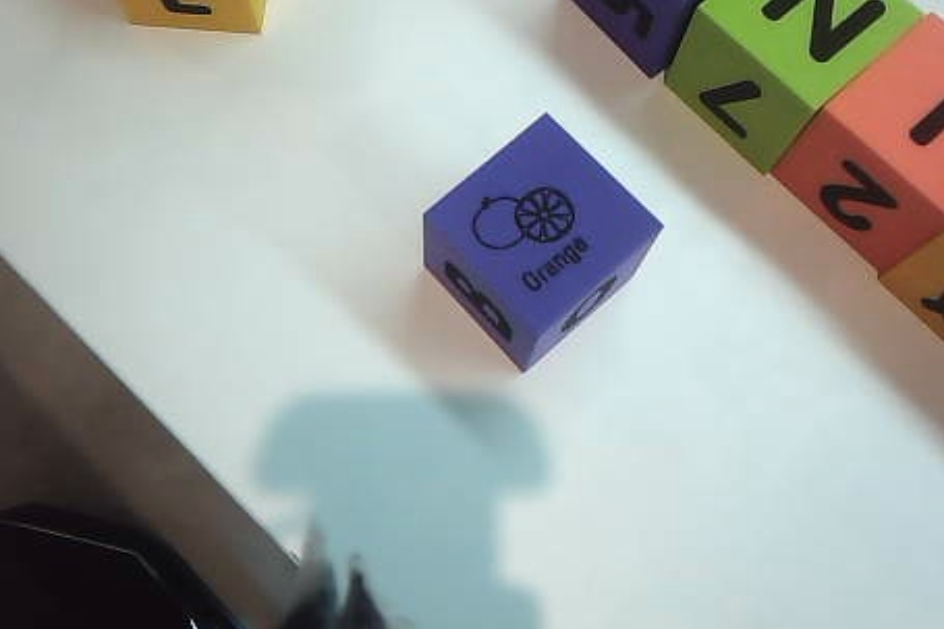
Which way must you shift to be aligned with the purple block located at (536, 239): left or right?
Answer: right
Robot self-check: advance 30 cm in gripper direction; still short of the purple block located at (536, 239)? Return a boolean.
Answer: false
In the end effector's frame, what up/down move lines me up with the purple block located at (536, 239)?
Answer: 6.7 cm down
